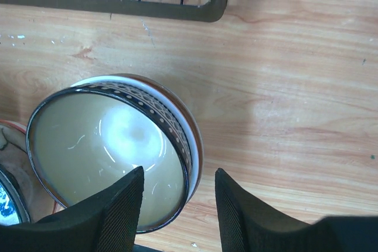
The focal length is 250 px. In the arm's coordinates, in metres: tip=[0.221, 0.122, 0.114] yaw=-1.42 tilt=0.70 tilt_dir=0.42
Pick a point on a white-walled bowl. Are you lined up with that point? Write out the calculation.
White-walled bowl: pixel (196, 146)
Spot straight below the gripper: (181, 168)
Offset right in the picture: about 0.005 m
Offset up in the picture: about 0.009 m
Picture right, in the arm's axes = (cos(yaw), sin(yaw)) = (cos(-1.42), sin(-1.42)) = (0.150, -0.989)
Picture up, in the arm's axes = (-sin(yaw), cos(yaw)) = (0.989, 0.150)
Move = offset right * picture right + offset up * picture up = 0.005 * (0.150, -0.989) + 0.009 * (0.989, 0.150) = (0.010, -0.004) m
Goal = tip + move = (0.221, 0.122) + (0.010, -0.004) = (0.231, 0.118) m
Distance to move = sqrt(0.010^2 + (-0.004)^2) = 0.011 m
Lined up (within 0.02 m)? 0.011 < 0.02, so yes
